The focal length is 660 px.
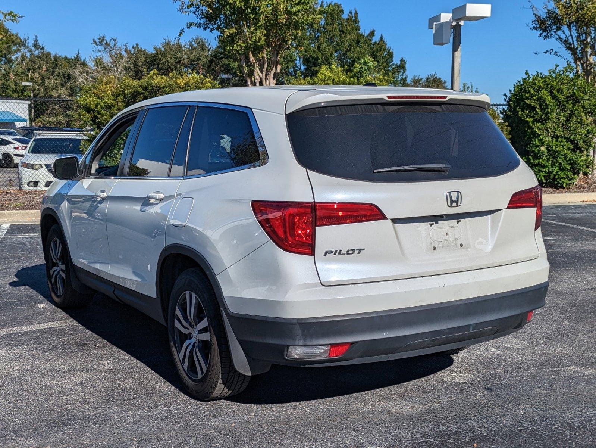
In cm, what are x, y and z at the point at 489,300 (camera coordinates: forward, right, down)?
(343, 99, 40)

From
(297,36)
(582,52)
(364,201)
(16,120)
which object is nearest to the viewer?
(364,201)

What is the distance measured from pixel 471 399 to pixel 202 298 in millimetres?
1664

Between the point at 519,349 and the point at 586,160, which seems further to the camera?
the point at 586,160

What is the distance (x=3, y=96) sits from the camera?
49.8 m

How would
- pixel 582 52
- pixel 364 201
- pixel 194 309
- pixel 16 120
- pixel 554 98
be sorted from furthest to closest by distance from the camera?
pixel 16 120 → pixel 582 52 → pixel 554 98 → pixel 194 309 → pixel 364 201

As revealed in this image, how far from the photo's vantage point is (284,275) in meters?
3.09

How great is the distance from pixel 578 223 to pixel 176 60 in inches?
1782

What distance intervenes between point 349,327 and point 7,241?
7.82m

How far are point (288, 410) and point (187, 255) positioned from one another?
1.04m

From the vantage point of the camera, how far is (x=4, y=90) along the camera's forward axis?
62.1 m

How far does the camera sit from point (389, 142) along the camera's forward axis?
3314mm

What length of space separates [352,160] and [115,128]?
104 inches

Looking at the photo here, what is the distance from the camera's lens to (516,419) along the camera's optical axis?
3561 millimetres

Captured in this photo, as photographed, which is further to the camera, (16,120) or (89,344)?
(16,120)

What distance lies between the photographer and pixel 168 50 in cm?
5153

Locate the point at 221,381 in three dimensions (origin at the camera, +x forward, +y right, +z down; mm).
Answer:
(3617, -416, 860)

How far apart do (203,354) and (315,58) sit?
55.5 metres

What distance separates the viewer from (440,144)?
3.46 metres

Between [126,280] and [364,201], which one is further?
[126,280]

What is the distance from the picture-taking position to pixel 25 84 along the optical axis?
189 feet

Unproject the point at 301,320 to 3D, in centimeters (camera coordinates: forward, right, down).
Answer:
(309, 1, 45)

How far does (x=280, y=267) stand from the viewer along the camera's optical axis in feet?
10.2
